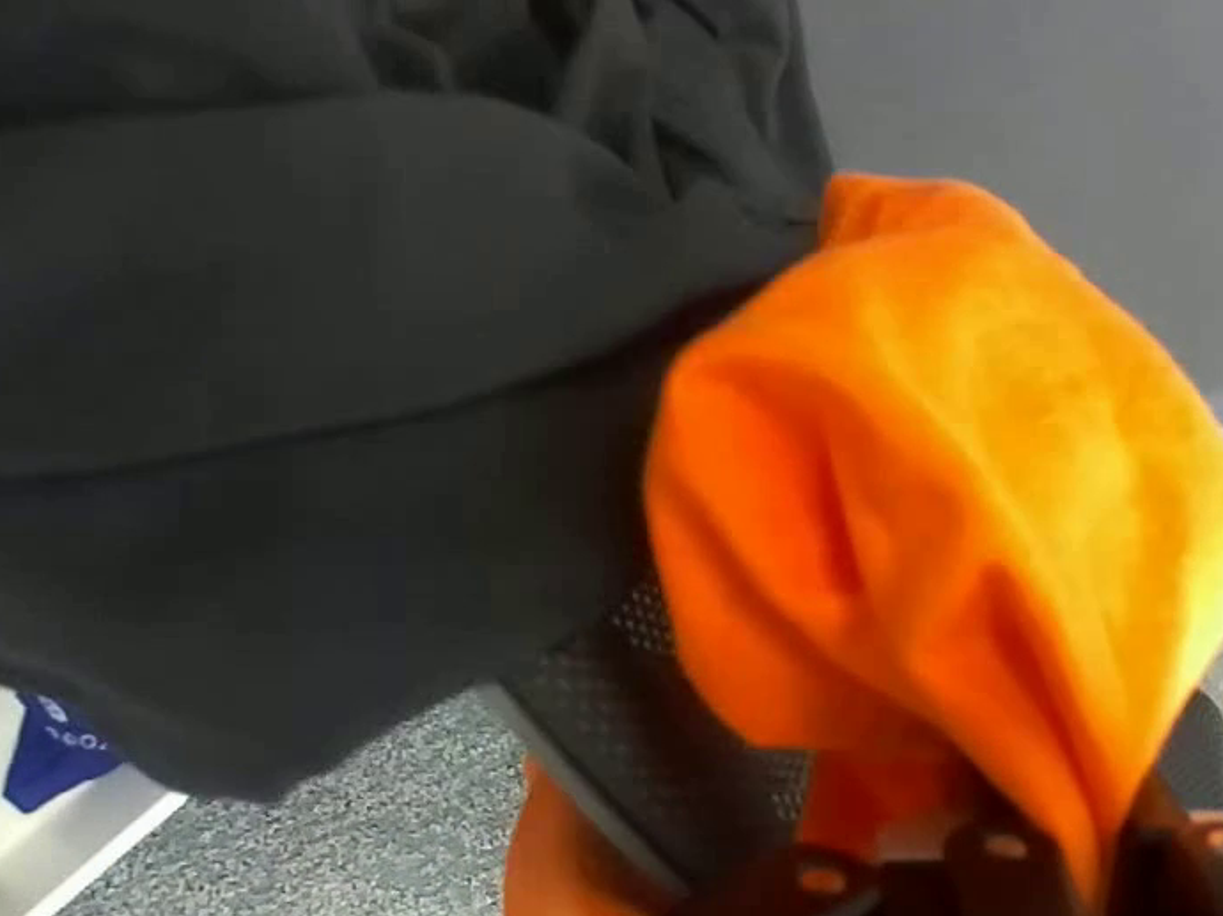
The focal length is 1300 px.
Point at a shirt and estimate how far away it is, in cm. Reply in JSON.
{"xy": [963, 466], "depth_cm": 13.8}
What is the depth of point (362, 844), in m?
1.309
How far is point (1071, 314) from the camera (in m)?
0.156
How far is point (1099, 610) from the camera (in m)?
0.141
